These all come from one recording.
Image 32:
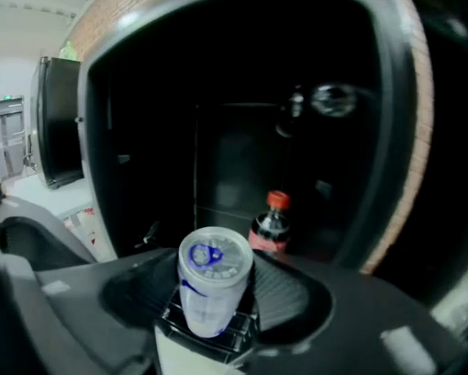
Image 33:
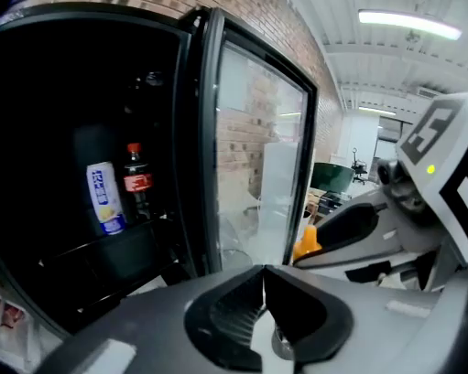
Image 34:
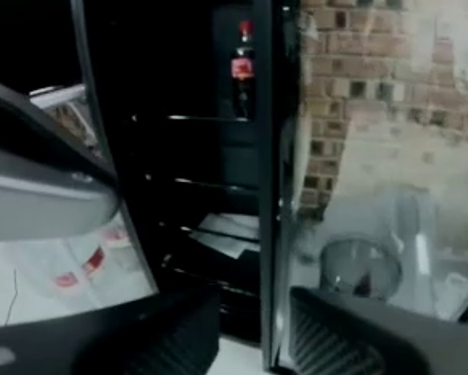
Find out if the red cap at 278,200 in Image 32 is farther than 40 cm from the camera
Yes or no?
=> no
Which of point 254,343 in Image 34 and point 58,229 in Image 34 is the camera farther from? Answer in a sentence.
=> I'd go with point 254,343 in Image 34.
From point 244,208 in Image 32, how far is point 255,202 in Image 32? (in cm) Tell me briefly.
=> Close to 4.3 cm.
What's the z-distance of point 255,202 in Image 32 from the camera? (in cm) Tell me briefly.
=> Close to 42.8 cm.
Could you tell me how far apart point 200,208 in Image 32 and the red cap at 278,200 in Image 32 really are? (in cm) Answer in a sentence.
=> They're about 35.4 cm apart.
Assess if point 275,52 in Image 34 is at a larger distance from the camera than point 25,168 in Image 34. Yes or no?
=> yes
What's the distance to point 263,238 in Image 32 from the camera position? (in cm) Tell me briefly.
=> 19.5 cm or so.
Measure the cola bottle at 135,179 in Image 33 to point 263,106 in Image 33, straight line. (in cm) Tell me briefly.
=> Approximately 29.7 cm.
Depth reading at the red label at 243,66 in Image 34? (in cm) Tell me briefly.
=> Around 36.7 cm.
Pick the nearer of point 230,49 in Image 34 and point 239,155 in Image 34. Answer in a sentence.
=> Point 230,49 in Image 34 sits closer.
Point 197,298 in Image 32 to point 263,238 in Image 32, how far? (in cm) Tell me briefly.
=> Straight line: 13.6 cm.
